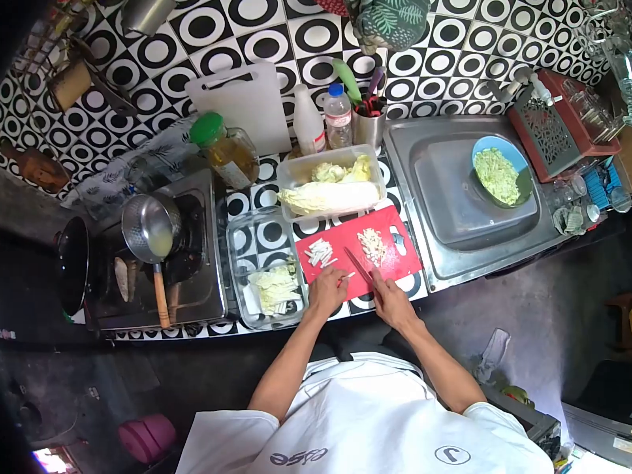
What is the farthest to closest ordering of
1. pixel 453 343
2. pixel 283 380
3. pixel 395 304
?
pixel 453 343
pixel 395 304
pixel 283 380

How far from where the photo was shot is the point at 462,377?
326mm

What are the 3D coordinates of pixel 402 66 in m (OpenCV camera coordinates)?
(0.194, -0.410, 0.447)

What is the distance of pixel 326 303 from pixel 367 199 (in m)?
0.255

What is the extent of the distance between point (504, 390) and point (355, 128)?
170.4 centimetres

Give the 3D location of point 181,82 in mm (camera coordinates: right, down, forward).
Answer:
(-294, -321, 380)

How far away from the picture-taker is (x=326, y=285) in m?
0.508

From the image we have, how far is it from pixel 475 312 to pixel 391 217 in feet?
3.674

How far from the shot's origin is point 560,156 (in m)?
0.427

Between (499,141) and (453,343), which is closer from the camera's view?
(499,141)

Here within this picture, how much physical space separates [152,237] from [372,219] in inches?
22.90

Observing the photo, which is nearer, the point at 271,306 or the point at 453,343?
the point at 271,306

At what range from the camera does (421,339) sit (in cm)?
41.2

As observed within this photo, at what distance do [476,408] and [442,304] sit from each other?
3.631 ft

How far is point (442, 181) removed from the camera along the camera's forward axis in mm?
580

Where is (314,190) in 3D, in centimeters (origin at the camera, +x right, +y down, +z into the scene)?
(-0.5, -9.8, 50.7)

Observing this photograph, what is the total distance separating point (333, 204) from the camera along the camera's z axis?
0.532m

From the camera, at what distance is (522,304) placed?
1171mm

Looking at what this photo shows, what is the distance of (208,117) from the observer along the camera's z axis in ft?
1.462

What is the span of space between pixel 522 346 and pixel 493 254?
1281mm

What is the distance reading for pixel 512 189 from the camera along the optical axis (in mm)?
487

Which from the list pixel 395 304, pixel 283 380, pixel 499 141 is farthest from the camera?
pixel 499 141

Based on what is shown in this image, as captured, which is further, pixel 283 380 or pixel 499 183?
pixel 499 183
